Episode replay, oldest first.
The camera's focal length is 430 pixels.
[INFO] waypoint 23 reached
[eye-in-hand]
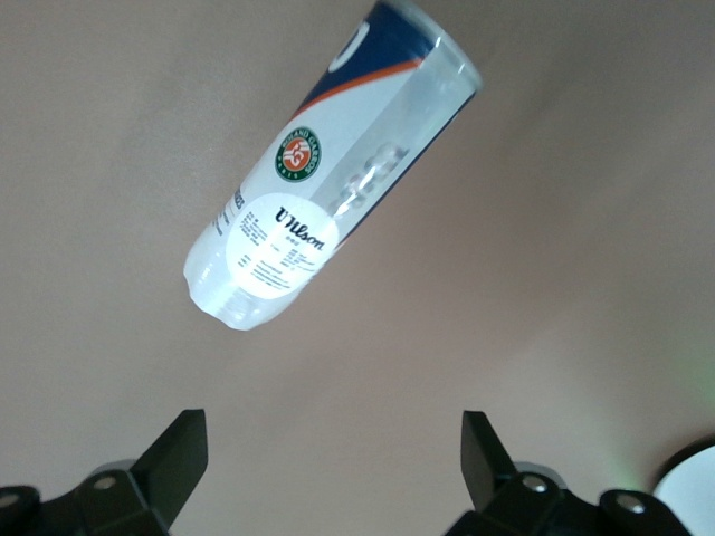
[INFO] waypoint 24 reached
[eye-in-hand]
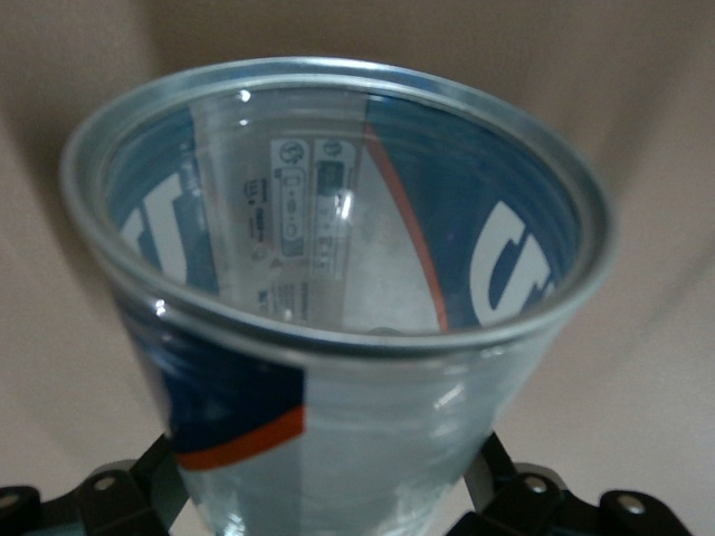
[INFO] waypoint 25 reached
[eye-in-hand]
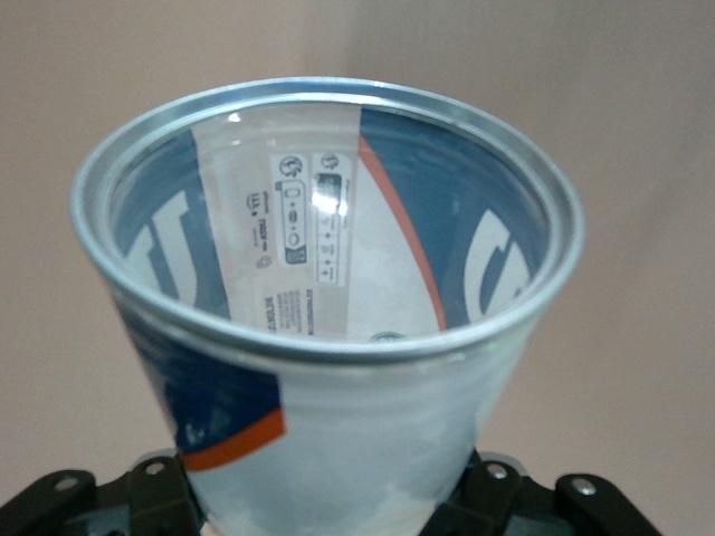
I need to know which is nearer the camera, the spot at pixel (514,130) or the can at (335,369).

In the comparison between the spot at pixel (514,130) and the can at (335,369), the closer to the camera is the can at (335,369).

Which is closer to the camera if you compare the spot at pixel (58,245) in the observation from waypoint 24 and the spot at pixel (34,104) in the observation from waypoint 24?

Comparing how far the spot at pixel (58,245) in the observation from waypoint 24 and the spot at pixel (34,104) in the observation from waypoint 24 are from the camera, the nearer is the spot at pixel (34,104) in the observation from waypoint 24.

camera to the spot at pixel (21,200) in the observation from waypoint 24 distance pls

Measured from the camera, the spot at pixel (21,200) in the observation from waypoint 24 is 10.3 cm away.

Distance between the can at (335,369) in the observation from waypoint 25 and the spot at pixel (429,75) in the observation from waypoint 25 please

The 3D distance between the can at (335,369) in the observation from waypoint 25 and the spot at pixel (429,75) in the observation from waypoint 25 comes to 21.7 cm.

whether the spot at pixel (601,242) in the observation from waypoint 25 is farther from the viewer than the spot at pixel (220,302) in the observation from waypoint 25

Yes

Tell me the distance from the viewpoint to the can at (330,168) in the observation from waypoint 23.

Seen from the camera, the can at (330,168) in the observation from waypoint 23 lies at a depth of 23.3 cm.

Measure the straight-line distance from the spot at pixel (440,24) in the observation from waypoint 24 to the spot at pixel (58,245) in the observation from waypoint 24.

The spot at pixel (440,24) in the observation from waypoint 24 and the spot at pixel (58,245) in the observation from waypoint 24 are 11.0 cm apart.

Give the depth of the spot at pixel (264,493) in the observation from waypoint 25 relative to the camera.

From where the picture was taken, the spot at pixel (264,493) in the observation from waypoint 25 is about 8.7 cm away.

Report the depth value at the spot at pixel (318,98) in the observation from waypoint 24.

The range from the camera to the spot at pixel (318,98) in the observation from waypoint 24 is 10.5 cm.

